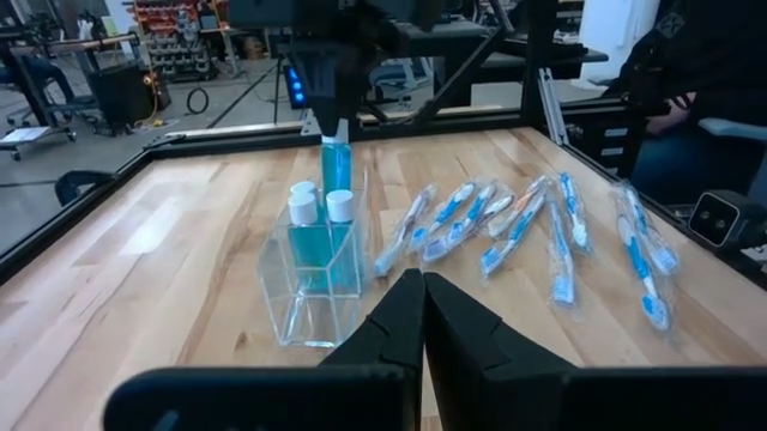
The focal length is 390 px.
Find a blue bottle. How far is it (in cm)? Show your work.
Pixel: (307, 231)
Opposite edges: (291, 247), (330, 240)
Span in pixels = √((330 - 291)² + (247 - 240)²) = 40 px
Physical span ≈ 3.2 cm
Distance = focal length × physical span / span in pixels = 390 × 3.2 / 40 = 31.2 cm
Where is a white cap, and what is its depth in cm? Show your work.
Pixel: (339, 199)
Opposite edges: (340, 189), (340, 222)
Span in pixels = 222 - 189 = 33 px
Physical span ≈ 2.6 cm
Distance = focal length × physical span / span in pixels = 390 × 2.6 / 33 = 30.7 cm
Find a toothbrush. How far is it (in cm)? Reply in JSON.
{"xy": [653, 307], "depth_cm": 28.5}
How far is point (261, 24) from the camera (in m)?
0.26
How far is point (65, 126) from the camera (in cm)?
336.9
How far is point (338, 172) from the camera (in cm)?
32.2
